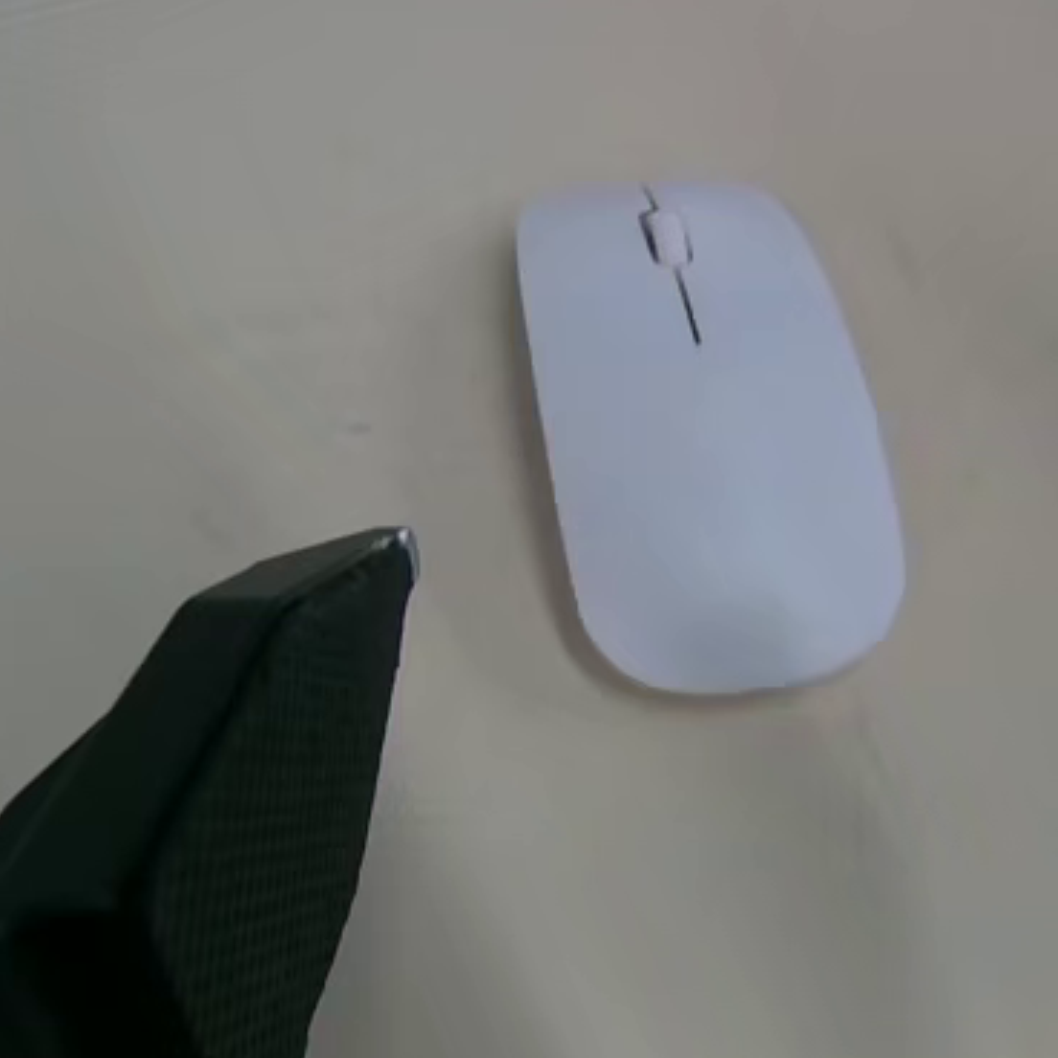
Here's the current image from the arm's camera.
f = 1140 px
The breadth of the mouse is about 5.5 cm.
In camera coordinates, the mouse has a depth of 19.0 cm.
